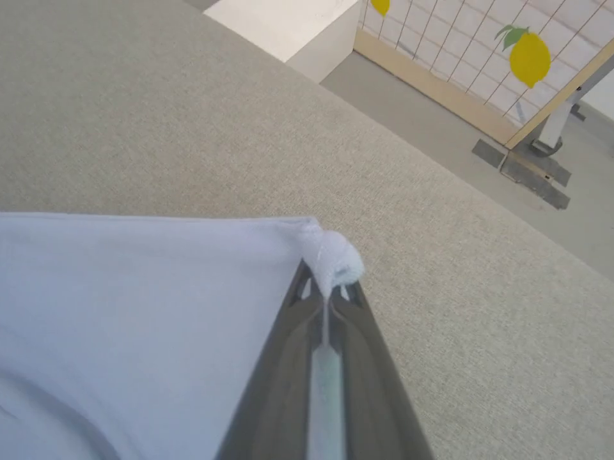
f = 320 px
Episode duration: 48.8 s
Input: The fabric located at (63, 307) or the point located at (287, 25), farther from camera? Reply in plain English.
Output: My answer is the point located at (287, 25).
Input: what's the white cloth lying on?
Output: It's lying on a grey-beige, speckled surface.
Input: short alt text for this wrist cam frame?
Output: Gripper pinching the corner of a white cloth
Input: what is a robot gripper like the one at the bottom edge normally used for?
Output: It's used for grasping and moving objects.
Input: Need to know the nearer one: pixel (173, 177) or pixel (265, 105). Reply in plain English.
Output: Pixel (173, 177) is closer to the camera.
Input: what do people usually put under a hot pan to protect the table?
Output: A trivet
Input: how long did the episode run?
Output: 48.8 s
